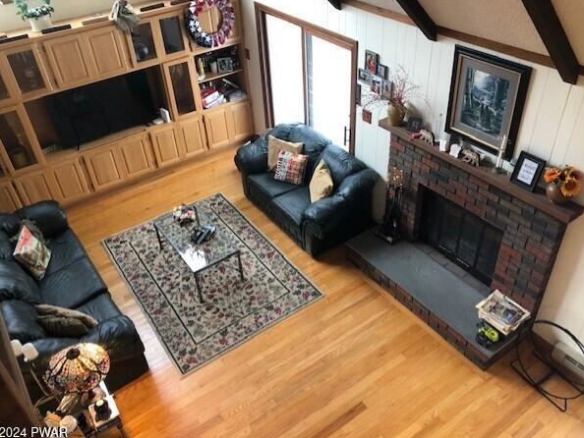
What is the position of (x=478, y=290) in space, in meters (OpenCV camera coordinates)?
(1.68, 0.64, 4.48)

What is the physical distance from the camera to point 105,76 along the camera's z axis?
5.67 meters

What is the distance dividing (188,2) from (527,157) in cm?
420

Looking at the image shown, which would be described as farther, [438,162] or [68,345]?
[438,162]

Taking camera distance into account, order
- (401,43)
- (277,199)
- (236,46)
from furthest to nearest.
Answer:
(236,46), (277,199), (401,43)

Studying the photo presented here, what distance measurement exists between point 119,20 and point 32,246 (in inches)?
102

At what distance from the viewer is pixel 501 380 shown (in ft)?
13.0

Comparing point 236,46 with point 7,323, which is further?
point 236,46

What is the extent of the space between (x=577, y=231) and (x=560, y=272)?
40 centimetres

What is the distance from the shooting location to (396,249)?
5.00 metres

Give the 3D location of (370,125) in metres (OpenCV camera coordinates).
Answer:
(0.79, -0.94, 5.00)

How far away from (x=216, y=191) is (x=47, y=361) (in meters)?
3.22

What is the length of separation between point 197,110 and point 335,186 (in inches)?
93.9

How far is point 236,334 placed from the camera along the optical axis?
448 centimetres

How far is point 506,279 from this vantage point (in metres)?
4.14

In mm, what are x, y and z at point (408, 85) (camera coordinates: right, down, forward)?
(1020, -1165, 4356)

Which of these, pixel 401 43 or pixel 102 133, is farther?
pixel 102 133

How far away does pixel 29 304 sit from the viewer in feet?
12.8

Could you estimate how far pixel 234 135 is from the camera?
7057 mm

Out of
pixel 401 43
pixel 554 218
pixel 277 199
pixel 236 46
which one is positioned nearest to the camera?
pixel 554 218

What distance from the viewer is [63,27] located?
5.25 m

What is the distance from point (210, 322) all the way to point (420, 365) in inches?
74.1

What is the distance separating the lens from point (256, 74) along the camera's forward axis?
655 centimetres
